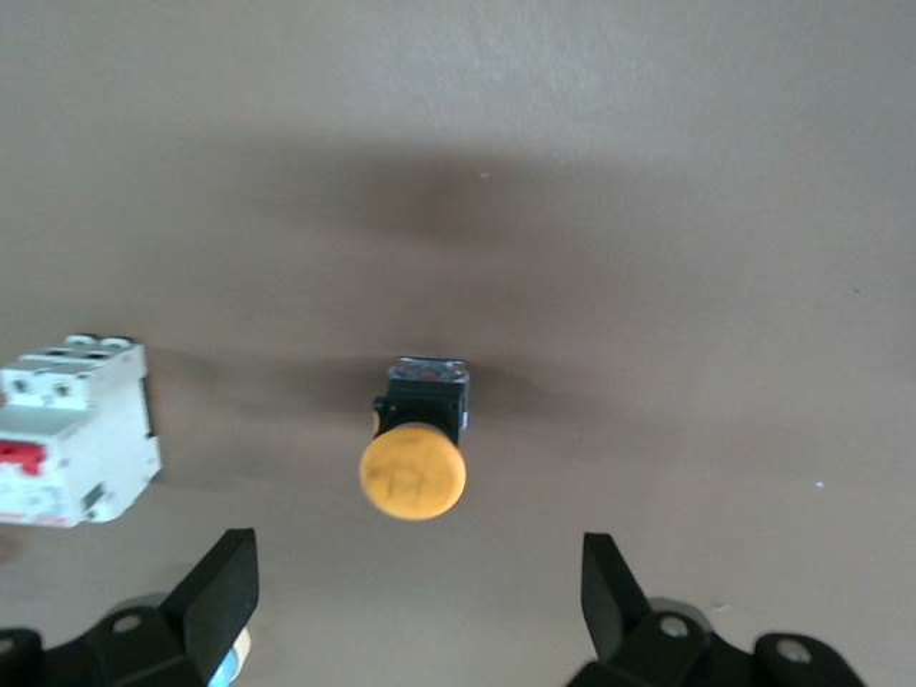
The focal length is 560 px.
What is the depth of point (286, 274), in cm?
25.0
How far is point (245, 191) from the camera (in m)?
0.236
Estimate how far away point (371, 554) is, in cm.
30.9
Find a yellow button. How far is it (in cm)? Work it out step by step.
Position in the image: (411, 468)
Edges: (361, 473), (465, 473)
Apparent span = 465 - 361 = 104 px
Real span ~ 3.7 cm
Depth = focal length * real span / apparent span = 560 * 3.7 / 104 = 19.9 cm
